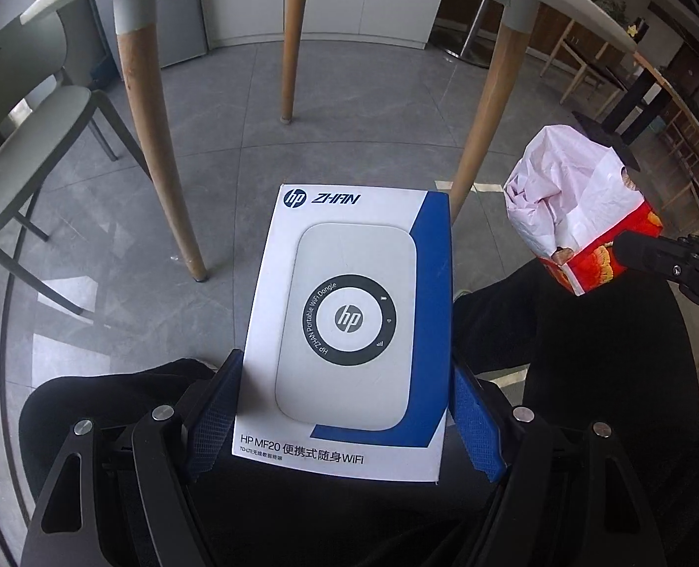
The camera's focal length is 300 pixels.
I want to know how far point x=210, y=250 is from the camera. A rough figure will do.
Point x=210, y=250 sits 749mm from the camera.
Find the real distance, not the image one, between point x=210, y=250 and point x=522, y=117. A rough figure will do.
Taking depth into account, point x=210, y=250 and point x=522, y=117 are 1529mm apart.
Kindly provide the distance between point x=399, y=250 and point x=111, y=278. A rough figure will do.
From point x=399, y=250 to point x=111, y=278 it is 906mm.
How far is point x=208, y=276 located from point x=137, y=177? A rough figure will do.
The Euclidean distance from point x=208, y=276 to point x=137, y=177 measures 500mm.
